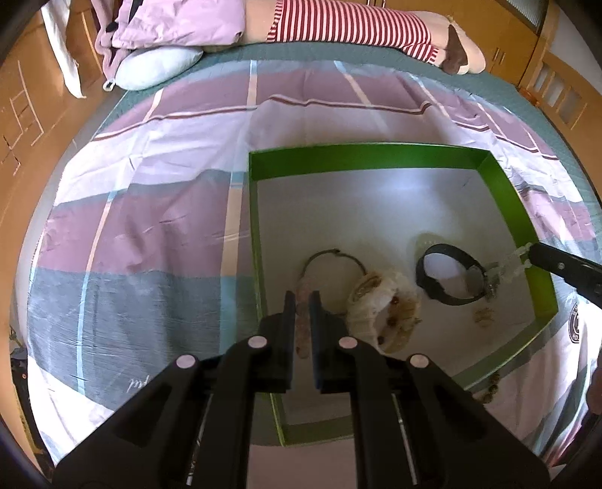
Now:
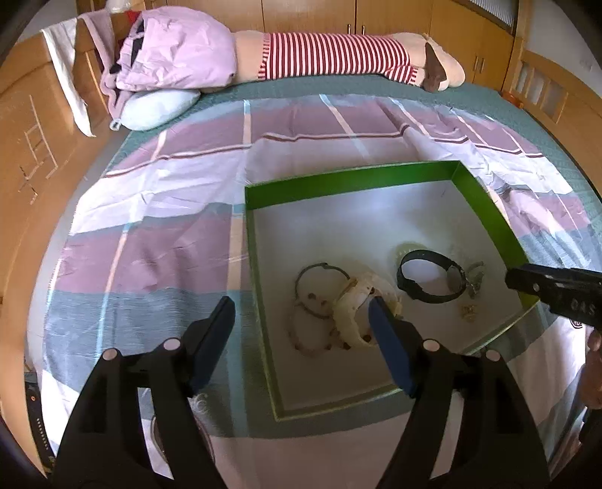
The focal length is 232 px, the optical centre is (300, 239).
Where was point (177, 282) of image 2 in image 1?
[163, 263]
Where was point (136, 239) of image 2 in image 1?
[120, 209]
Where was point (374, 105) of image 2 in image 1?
[393, 78]
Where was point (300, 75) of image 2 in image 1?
[313, 40]
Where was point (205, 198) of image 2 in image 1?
[201, 163]
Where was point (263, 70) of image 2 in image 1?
[274, 32]
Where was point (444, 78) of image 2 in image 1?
[465, 62]
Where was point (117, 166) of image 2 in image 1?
[108, 128]
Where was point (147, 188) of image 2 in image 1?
[137, 151]
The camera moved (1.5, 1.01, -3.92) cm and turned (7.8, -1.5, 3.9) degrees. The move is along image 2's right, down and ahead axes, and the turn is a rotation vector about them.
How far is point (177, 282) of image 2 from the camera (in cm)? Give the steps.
In image 1: (163, 263)
Lens distortion: too large to triangulate
Depth ≈ 23.5 cm
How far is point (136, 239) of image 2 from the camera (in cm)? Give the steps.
In image 1: (120, 209)
Lens distortion: too large to triangulate
Depth ≈ 27.6 cm
